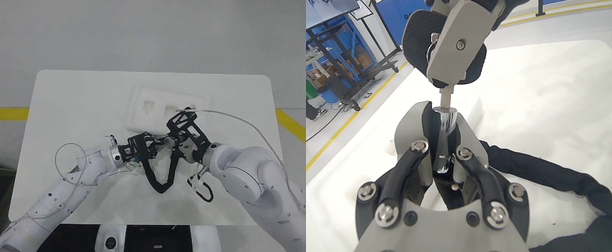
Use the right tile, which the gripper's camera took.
What is the distance between the camera and the chrome lock near (448, 128) (centimeters)? Leave out the unit. Answer: 10.1
What's the depth of the spot at pixel (500, 120) in this frame (centimeters)? Leave out the unit. Answer: 28.4
Is the spot at pixel (327, 18) nearer the camera than the keyhole near (446, 109), or is it the reverse? Answer: keyhole near (446, 109)
For the spot at pixel (310, 3) and the spot at pixel (513, 67), which is farther from the camera? Answer: spot at pixel (310, 3)
Tell me by how much the spot at pixel (536, 154) is farther from the camera than the spot at pixel (440, 182). Use centimeters. Leave out the unit. Answer: 11.6
